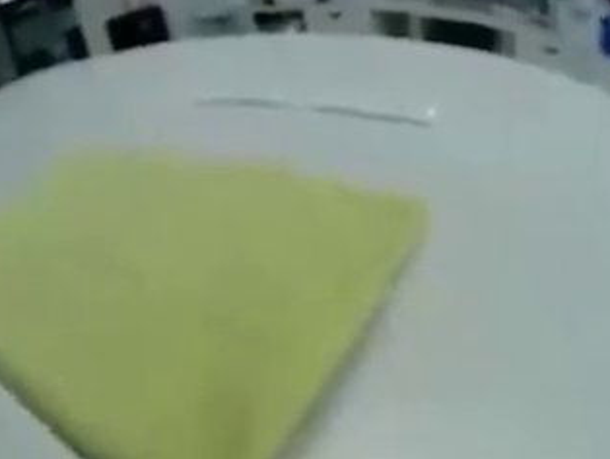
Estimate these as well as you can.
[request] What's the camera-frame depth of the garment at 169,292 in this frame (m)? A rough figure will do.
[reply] The camera is 0.19 metres from the garment at 169,292.
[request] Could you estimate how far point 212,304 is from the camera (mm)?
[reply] It's 178 millimetres away.
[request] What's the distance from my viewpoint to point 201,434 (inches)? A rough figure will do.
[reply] Estimated at 5 inches.
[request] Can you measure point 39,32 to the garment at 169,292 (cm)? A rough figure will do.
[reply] It's about 530 centimetres.
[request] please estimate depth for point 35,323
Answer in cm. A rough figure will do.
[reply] I'd estimate 18 centimetres.
